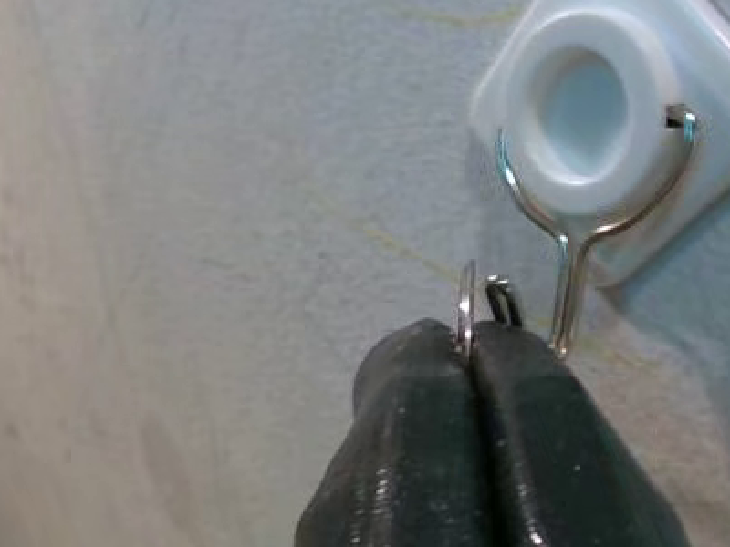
Input: Q: distance between the spot at pixel column 146, row 360 and the spot at pixel column 380, row 227? Report lengths in centimeters. Use a full sentence.
Output: As the crow flies, the spot at pixel column 146, row 360 to the spot at pixel column 380, row 227 is 18.1 cm.
Input: What is the depth value of the spot at pixel column 146, row 531? Report lengths in centimeters. Use a full sentence.
Output: The spot at pixel column 146, row 531 is at a depth of 37.2 cm.
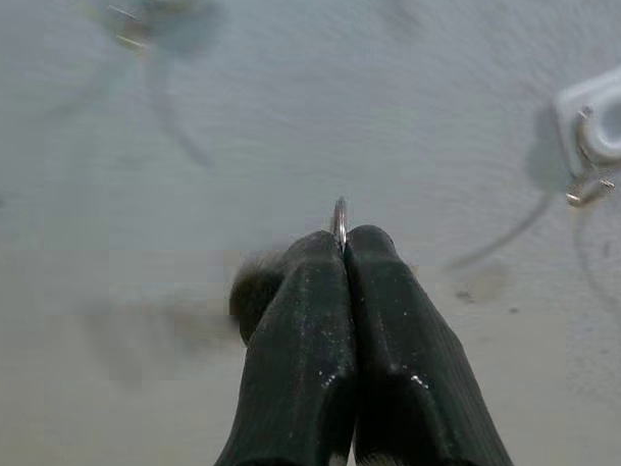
Input: Q: distance between the spot at pixel column 166, row 305 and the spot at pixel column 63, row 48? Report lengths in centimeters. Use a full sentence.
Output: As the crow flies, the spot at pixel column 166, row 305 to the spot at pixel column 63, row 48 is 15.5 cm.
Input: What is the depth value of the spot at pixel column 391, row 144? Report lengths in centimeters. Use a full sentence.
Output: The spot at pixel column 391, row 144 is at a depth of 21.6 cm.
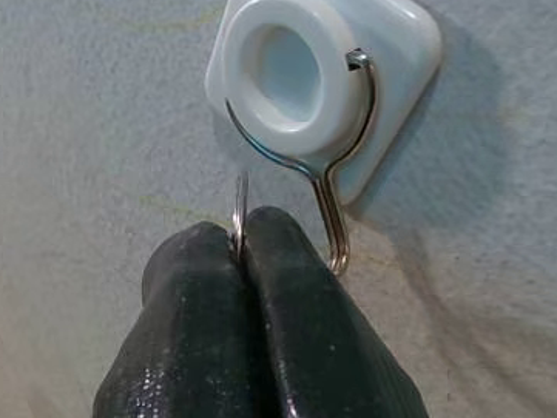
Input: Q: distance between the spot at pixel column 337, row 39 and the spot at pixel column 53, row 375? Report lengths in centimeters. Use a full sentence.
Output: As the crow flies, the spot at pixel column 337, row 39 to the spot at pixel column 53, row 375 is 23.9 cm.
Input: What is the depth value of the spot at pixel column 468, row 104? Report lengths in centimeters. Use a full sentence.
Output: The spot at pixel column 468, row 104 is at a depth of 10.0 cm.
